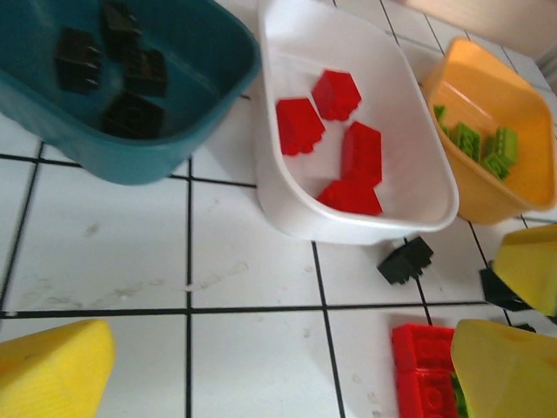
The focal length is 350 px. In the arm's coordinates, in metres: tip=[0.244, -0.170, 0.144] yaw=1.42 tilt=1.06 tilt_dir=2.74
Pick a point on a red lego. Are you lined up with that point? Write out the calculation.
Red lego: pixel (335, 93)
Spot straight below the gripper: (186, 379)
Offset right in the image ~ 0.100 m
Offset up in the image ~ 0.249 m
Image right, in the arm's axes = (cos(yaw), sin(yaw)) = (cos(1.42), sin(1.42)) = (0.150, 0.989)
Image up, in the arm's axes = (-sin(yaw), cos(yaw)) = (-0.989, 0.150)
Move = offset right * image right + offset up * image up = 0.100 * (0.150, 0.989) + 0.249 * (-0.989, 0.150) = (-0.231, 0.136) m
Target = tip + move = (0.244, -0.170) + (-0.231, 0.136) = (0.013, -0.034) m
Distance to move = sqrt((-0.231)**2 + 0.136**2) = 0.268 m
Lined up (within 0.02 m)? 0.268 >= 0.02, so no
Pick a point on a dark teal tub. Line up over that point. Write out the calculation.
Dark teal tub: pixel (210, 50)
Spot straight below the gripper: (186, 379)
Offset right in the image ~ -0.023 m, ignoring height (the point only appears right of the landing spot because of the viewpoint)
Offset up in the image ~ 0.248 m
Image right, in the arm's axes = (cos(yaw), sin(yaw)) = (cos(1.42), sin(1.42)) = (0.150, 0.989)
Image up, in the arm's axes = (-sin(yaw), cos(yaw)) = (-0.989, 0.150)
Move = offset right * image right + offset up * image up = -0.023 * (0.150, 0.989) + 0.248 * (-0.989, 0.150) = (-0.249, 0.014) m
Target = tip + move = (0.244, -0.170) + (-0.249, 0.014) = (-0.005, -0.156) m
Distance to move = sqrt((-0.249)**2 + 0.014**2) = 0.249 m
Lined up already (within 0.02 m)? 0.249 >= 0.02, so no
